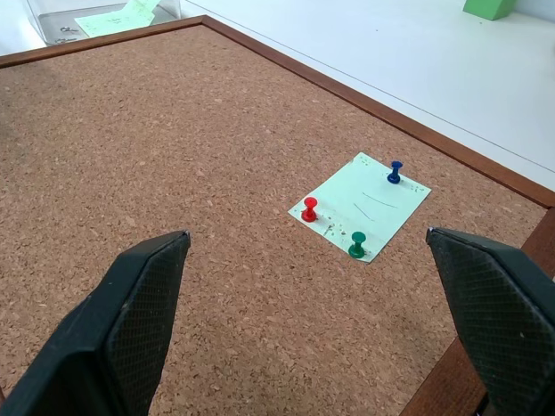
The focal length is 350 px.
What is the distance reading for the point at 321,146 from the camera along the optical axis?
0.233 meters

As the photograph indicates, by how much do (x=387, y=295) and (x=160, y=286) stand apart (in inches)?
4.43

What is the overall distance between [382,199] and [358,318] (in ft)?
0.259

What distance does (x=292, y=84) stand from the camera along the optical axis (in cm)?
29.3

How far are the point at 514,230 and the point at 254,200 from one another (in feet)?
0.473

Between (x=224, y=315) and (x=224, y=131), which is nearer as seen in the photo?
(x=224, y=315)

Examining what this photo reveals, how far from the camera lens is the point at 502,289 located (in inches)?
2.78

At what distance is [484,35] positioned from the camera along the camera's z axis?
41.9cm

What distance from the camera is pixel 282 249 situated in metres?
0.171

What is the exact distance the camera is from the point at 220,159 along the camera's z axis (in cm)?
21.6

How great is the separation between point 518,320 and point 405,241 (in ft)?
0.381

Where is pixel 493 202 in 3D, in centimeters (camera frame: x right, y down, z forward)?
(12.8, -0.3, 20.6)

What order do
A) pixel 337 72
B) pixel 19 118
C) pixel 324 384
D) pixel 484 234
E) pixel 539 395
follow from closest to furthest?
1. pixel 539 395
2. pixel 324 384
3. pixel 484 234
4. pixel 19 118
5. pixel 337 72

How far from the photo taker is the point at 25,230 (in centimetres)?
16.6

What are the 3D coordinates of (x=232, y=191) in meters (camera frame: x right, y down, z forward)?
(-0.025, -0.009, 0.196)

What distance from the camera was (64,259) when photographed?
0.157 meters

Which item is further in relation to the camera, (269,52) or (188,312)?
(269,52)
